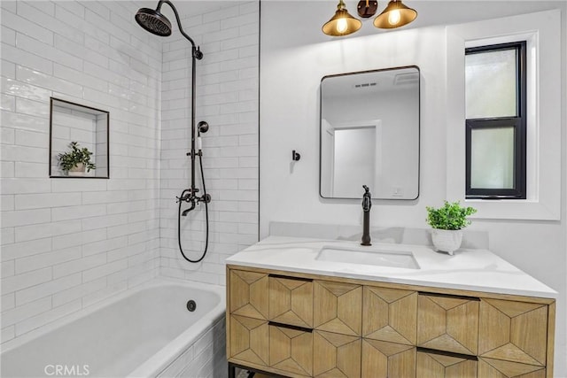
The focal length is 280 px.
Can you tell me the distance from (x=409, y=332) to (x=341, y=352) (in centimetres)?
32

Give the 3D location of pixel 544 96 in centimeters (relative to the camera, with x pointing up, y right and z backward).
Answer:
(50, 142, -153)

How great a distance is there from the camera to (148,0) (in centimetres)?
212

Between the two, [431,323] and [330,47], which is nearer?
[431,323]

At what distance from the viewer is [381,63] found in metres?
1.79

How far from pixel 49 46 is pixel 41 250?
3.78 ft

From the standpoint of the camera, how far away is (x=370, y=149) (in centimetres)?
181

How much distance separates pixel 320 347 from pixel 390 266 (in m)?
0.59

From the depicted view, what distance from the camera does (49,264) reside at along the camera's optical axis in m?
1.61

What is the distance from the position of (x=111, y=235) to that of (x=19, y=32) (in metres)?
1.28

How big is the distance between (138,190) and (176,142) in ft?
1.62

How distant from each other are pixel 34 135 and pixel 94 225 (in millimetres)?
647

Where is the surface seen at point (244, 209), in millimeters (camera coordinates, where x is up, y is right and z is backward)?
(-155, -300, -2133)

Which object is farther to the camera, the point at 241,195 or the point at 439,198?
the point at 241,195

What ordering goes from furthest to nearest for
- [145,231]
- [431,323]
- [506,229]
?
[145,231] → [506,229] → [431,323]

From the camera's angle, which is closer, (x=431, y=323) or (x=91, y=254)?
(x=431, y=323)

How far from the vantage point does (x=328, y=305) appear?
1308 millimetres

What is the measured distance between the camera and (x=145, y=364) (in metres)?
1.29

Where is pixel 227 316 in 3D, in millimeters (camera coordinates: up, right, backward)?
(-678, -299, -1492)

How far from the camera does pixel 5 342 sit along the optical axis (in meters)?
1.42

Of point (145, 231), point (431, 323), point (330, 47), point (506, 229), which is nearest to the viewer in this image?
point (431, 323)

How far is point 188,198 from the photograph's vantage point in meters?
2.18

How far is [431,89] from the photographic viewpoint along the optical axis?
5.59ft
